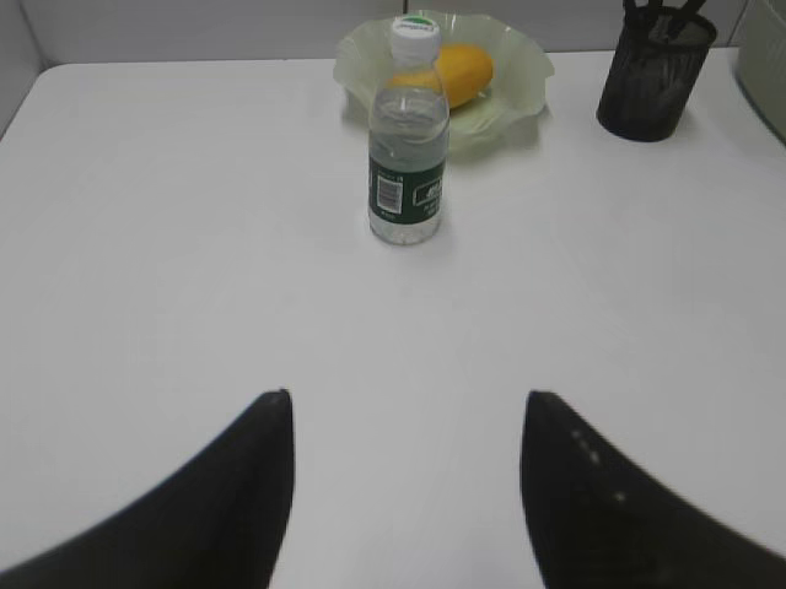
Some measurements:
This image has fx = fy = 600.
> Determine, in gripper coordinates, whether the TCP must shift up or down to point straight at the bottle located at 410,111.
up
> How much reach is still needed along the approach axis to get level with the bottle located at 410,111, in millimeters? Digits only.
308
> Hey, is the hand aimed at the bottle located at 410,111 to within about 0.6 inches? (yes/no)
no
